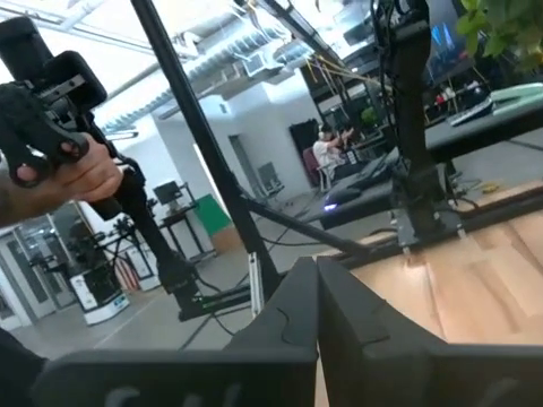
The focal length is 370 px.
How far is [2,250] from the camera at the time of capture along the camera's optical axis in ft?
18.34

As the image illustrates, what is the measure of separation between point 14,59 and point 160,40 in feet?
1.24

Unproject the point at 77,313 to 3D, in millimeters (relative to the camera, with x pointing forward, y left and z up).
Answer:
(5737, 3014, -1717)

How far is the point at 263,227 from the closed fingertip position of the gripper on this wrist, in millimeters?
758

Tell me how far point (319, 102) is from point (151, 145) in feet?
9.02

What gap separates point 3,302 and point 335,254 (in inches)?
252.61

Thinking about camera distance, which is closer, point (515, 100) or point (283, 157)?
point (515, 100)

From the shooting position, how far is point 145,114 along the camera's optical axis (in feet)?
19.41

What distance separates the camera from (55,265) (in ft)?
17.95

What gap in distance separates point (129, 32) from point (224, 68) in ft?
4.99

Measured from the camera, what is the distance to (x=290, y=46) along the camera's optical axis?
566.9cm

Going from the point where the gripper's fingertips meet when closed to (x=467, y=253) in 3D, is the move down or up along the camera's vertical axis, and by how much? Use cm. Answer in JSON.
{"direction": "down", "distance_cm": 6.8}

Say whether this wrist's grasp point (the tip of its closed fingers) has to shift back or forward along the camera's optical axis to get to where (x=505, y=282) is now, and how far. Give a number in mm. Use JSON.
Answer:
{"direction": "forward", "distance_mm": 380}

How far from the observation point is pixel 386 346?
0.06m

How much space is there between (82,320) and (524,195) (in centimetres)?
594.5

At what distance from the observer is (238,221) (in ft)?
2.74

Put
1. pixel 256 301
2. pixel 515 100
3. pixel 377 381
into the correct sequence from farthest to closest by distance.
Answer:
pixel 515 100 → pixel 256 301 → pixel 377 381

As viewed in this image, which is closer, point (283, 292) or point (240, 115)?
point (283, 292)

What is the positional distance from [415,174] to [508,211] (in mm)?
187

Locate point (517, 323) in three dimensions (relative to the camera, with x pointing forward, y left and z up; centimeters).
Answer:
(40.3, -28.0, -13.7)

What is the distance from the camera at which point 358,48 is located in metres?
5.01

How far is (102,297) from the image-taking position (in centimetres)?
528.9

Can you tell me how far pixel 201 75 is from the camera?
598.0cm

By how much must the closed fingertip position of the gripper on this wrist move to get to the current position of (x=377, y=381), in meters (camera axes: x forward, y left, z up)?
(-0.053, -0.002, -0.008)

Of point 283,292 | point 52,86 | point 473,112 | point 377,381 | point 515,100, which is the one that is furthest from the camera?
point 473,112

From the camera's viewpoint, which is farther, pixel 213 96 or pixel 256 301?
pixel 213 96

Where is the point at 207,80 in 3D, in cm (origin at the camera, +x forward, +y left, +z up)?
(598.6, 103.5, 199.4)
